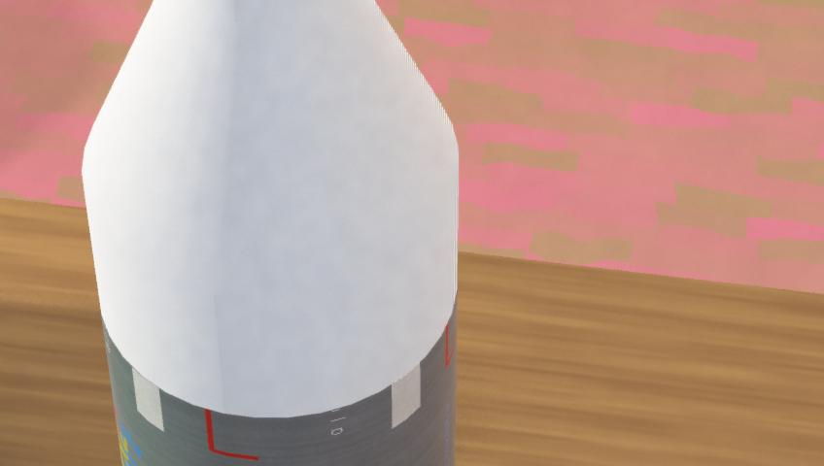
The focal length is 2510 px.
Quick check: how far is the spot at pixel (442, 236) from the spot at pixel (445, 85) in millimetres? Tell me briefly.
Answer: Roughly 1499 mm.
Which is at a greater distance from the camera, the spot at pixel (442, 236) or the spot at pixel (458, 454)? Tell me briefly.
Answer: The spot at pixel (458, 454) sits farther back.
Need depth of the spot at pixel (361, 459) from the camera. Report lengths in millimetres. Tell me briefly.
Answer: Roughly 523 mm.
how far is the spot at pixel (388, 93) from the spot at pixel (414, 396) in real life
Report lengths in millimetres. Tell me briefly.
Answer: The distance is about 75 mm.
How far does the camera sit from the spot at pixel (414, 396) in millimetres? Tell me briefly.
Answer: It's about 522 mm away.
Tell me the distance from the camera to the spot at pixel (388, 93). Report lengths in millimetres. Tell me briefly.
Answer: It's about 479 mm away.
